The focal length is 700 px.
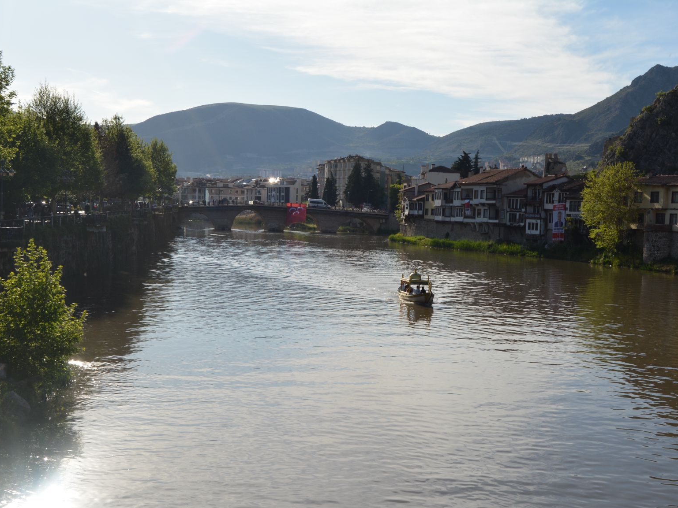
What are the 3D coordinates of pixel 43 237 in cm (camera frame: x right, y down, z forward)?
(-1988, -113, 4884)

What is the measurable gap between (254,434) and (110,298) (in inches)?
1130

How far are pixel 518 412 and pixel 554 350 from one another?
1075 centimetres

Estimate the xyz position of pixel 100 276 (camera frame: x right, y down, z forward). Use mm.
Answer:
(-19468, 1878, 58961)

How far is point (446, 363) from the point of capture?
30934 mm

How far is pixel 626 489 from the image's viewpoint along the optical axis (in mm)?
17804

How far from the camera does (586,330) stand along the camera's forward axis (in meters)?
39.3

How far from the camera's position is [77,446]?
66.3 feet

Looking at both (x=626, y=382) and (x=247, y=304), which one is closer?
(x=626, y=382)

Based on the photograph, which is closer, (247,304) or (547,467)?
(547,467)

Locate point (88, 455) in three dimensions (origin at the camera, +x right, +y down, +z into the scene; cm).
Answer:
(-681, 549, 1962)

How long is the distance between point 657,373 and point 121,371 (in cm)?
2210

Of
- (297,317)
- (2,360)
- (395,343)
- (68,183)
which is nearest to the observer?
(2,360)

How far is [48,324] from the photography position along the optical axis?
23.4 metres

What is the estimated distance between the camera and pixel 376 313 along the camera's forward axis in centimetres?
4469

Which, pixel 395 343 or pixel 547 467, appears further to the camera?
pixel 395 343

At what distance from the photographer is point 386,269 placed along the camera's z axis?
71.6 m

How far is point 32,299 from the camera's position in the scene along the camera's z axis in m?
23.4

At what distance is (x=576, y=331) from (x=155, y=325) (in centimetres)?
2309

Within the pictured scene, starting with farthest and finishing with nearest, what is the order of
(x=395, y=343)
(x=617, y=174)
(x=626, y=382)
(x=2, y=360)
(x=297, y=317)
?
(x=617, y=174) → (x=297, y=317) → (x=395, y=343) → (x=626, y=382) → (x=2, y=360)

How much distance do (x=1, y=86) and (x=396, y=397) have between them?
120ft

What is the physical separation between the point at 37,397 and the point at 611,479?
1718cm

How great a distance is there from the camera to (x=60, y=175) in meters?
58.4
